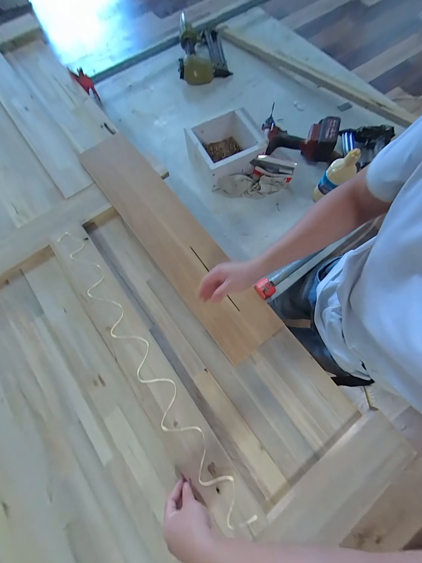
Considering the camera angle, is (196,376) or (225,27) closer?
(196,376)

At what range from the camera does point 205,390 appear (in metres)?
0.46

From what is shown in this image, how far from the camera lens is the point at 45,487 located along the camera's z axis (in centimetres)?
40.8

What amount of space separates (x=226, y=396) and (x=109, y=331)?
0.31 m

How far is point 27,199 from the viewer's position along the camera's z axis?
0.59 metres

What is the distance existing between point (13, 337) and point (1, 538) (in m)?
0.38

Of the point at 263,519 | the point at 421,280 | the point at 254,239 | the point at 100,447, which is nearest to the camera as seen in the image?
the point at 421,280

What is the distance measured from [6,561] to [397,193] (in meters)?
0.92

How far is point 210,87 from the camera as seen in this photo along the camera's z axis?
805 millimetres

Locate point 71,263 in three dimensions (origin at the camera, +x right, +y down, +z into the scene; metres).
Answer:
(-0.347, -0.044, 0.502)

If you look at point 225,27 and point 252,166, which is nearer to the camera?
point 252,166

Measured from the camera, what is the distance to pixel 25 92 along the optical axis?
2.217 ft

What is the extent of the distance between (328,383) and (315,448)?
134mm

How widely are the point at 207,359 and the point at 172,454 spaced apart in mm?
196

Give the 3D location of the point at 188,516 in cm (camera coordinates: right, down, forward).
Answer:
(-3.8, 39.1, 33.7)

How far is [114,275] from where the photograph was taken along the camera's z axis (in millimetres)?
518

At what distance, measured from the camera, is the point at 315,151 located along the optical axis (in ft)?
2.16

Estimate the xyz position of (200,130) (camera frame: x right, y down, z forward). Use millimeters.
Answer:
(-34, -494, 659)

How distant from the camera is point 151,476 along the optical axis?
0.41 m

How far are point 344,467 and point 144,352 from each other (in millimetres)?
480

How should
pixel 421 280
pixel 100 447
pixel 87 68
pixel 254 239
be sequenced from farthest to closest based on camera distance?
pixel 87 68 > pixel 254 239 > pixel 100 447 > pixel 421 280

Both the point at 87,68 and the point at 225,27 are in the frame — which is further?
the point at 87,68

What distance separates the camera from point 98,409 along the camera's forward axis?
455 mm
